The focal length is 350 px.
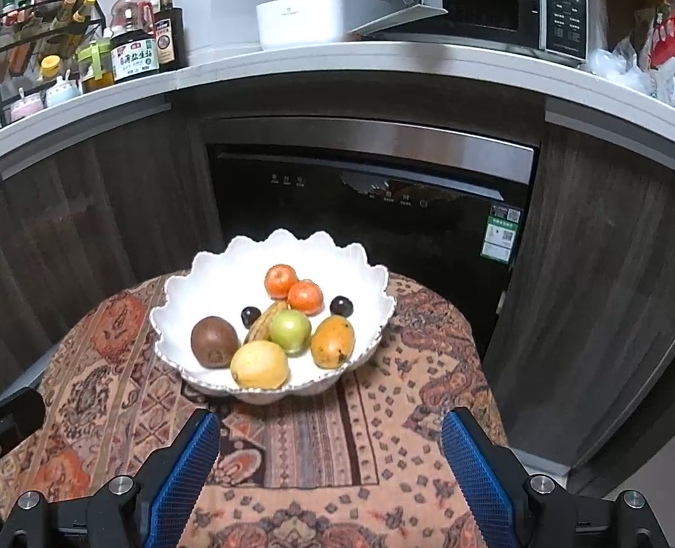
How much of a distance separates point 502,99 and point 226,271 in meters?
0.44

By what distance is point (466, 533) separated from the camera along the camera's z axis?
223 mm

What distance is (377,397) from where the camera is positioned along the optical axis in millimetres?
357

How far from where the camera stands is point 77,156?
1.503ft

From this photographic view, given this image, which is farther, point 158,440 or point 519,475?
point 158,440

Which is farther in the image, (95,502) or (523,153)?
(523,153)

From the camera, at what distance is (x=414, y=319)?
456 millimetres

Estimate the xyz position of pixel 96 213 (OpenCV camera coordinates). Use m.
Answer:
(-0.429, -0.123, 0.523)

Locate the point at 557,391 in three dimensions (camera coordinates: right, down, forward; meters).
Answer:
(0.411, 0.204, 0.539)

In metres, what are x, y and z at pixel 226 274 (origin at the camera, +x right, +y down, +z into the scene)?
(-0.158, -0.001, 0.488)

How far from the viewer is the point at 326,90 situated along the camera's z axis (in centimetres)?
48.8

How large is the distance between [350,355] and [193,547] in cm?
25.4

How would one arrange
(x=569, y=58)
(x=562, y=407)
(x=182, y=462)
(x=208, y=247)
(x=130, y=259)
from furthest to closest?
(x=208, y=247)
(x=130, y=259)
(x=562, y=407)
(x=569, y=58)
(x=182, y=462)

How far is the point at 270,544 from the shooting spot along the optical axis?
0.23m

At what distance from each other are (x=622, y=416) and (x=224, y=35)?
3.975ft

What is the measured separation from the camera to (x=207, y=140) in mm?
650

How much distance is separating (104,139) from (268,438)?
56.3 centimetres

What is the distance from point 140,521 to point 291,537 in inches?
9.38

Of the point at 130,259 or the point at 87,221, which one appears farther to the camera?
the point at 130,259

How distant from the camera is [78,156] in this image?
0.46 m

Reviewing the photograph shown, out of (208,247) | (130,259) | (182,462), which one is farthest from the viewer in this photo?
(208,247)

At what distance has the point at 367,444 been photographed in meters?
0.31

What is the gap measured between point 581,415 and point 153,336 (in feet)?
2.51
